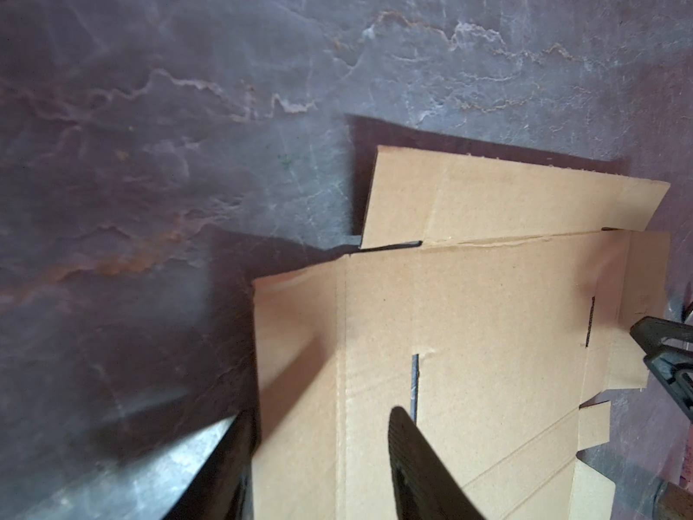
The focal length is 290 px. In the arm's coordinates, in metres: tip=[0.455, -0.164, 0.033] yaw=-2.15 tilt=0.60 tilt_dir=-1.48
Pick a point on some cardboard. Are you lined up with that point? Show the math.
Cardboard: pixel (483, 300)
Where the gripper would land if lowered vertically: (300, 402)
Error right in the image: about 0.111 m
Error up in the image: about 0.021 m
Image right, in the arm's axes = (cos(yaw), sin(yaw)) = (cos(-2.15), sin(-2.15)) = (-0.547, -0.837)
Image up, in the arm's axes = (-sin(yaw), cos(yaw)) = (0.837, -0.547)
Move = error right * image right + error up * image up = 0.111 * (-0.547, -0.837) + 0.021 * (0.837, -0.547) = (-0.043, -0.104) m
Goal = tip + move = (0.455, -0.164) + (-0.043, -0.104) = (0.412, -0.268) m
Distance to move = sqrt((-0.043)^2 + (-0.104)^2) = 0.113 m
Lined up (within 0.02 m)? 0.113 >= 0.02, so no
